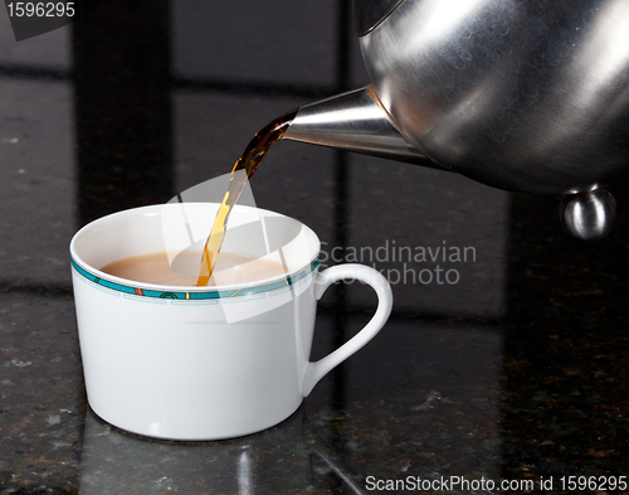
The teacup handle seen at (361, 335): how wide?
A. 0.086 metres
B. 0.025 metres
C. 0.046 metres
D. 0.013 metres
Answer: B.
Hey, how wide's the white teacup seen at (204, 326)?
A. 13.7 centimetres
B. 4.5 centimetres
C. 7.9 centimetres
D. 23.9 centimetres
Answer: C.
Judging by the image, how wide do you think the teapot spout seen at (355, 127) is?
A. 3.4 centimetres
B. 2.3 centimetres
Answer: B.
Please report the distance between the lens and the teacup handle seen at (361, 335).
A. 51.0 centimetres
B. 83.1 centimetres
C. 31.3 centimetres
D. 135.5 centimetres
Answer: A.
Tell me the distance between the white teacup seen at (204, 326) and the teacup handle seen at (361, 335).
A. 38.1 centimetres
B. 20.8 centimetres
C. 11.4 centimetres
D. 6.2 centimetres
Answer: D.
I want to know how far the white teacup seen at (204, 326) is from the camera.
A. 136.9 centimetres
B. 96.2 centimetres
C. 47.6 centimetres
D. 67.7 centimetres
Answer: C.
